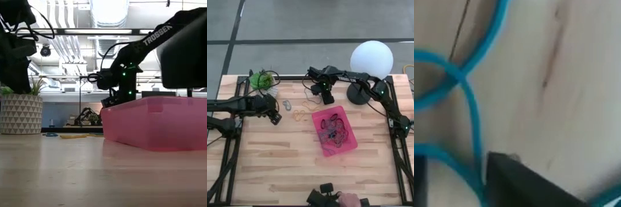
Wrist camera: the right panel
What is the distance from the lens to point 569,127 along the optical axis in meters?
0.113

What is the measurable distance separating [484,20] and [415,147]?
0.036 metres

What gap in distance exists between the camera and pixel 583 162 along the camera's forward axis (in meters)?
0.118

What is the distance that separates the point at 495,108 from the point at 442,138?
16mm

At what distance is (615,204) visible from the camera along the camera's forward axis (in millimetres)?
125

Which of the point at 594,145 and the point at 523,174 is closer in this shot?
the point at 523,174

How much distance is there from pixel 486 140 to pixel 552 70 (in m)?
0.025

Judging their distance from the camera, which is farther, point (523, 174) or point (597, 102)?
point (597, 102)

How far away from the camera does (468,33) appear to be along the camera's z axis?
0.096 metres

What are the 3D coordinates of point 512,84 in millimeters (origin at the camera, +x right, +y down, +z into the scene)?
(-2, -5, 104)

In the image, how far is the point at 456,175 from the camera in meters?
0.107

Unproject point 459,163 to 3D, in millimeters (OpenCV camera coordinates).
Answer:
(-16, 16, 106)

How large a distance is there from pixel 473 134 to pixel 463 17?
30 mm

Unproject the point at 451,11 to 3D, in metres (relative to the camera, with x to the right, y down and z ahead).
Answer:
(-0.016, -0.022, 0.093)

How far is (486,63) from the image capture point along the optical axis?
10.0cm

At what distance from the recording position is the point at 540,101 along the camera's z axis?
4.24 inches

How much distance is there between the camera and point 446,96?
0.099 meters

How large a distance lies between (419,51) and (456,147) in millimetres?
28

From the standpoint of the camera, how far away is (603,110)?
115 millimetres
